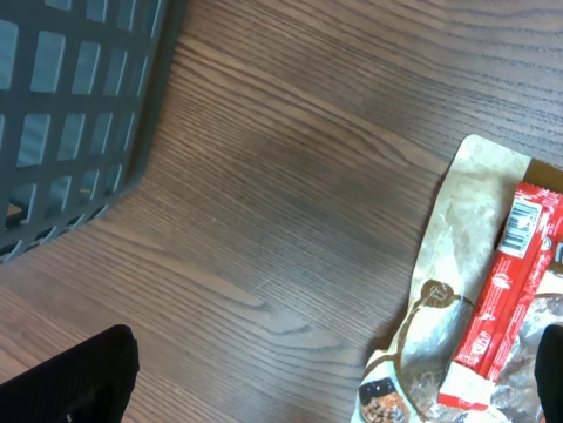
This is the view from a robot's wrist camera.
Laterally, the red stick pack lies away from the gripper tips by 4.8 inches right.
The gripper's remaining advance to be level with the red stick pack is 4.9 inches.
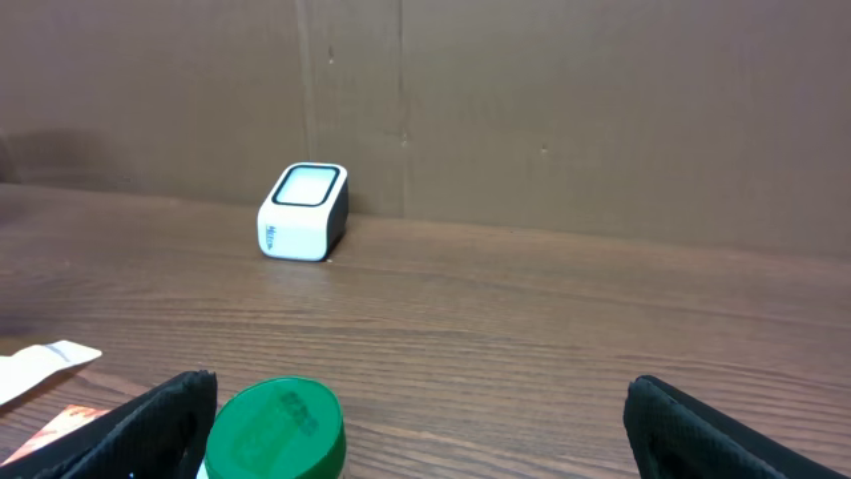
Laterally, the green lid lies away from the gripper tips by 2.7 inches left.
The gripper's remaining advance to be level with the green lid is 2.9 inches.
